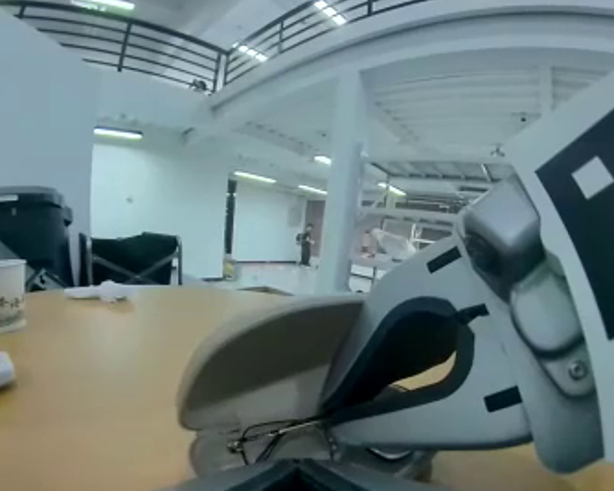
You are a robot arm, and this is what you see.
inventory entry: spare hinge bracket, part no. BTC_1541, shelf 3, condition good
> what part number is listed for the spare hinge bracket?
the part number listed is BTC_1541.
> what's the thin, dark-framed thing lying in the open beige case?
it looks like a pair of glasses.
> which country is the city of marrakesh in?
marrakesh is in morocco.
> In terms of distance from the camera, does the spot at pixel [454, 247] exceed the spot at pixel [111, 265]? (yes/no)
no
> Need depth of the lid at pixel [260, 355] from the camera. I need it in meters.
It's about 0.124 m away.
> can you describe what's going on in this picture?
it's a wide-angle view across a tan tabletop inside a large white industrial-looking space. an open case with glasses in it sits up close, next to grey gripper hardware with a black and white marker. farther back there's a person standing, a white pillar and an upper level with dark railings.
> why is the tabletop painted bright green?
it isn't green, the tabletop is a light wood-like tan.
